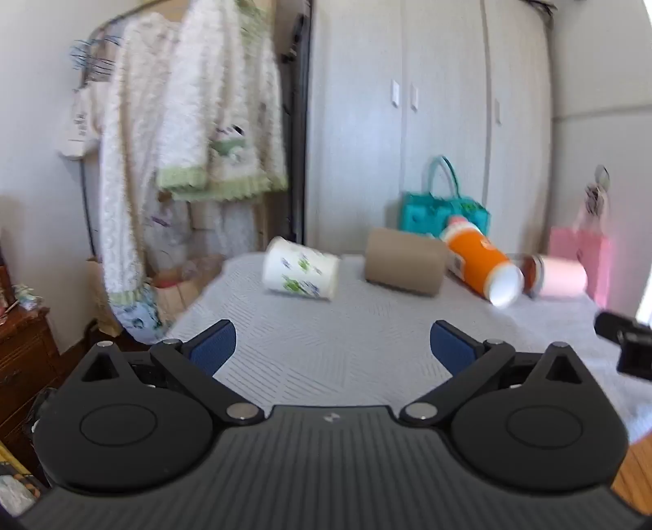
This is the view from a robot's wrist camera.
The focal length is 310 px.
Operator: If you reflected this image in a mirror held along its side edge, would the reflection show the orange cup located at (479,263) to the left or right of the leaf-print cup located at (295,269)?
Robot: Left.
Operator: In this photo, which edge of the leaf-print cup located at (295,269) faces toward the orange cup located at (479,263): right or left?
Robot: Right.
